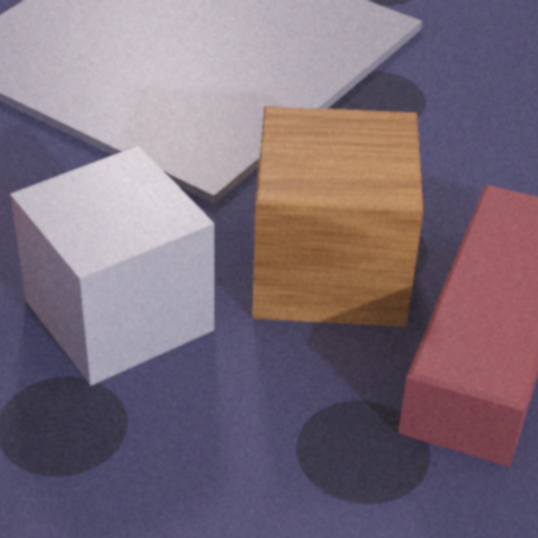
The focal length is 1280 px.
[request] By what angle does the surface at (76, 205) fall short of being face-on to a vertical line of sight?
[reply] 0°
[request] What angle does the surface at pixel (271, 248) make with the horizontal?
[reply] 90°
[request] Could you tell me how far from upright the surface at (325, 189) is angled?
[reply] 90°
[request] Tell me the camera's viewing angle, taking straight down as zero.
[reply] 48°
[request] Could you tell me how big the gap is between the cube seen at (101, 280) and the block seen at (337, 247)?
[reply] 0.9 centimetres
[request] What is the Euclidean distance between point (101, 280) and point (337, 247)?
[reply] 4.9 centimetres
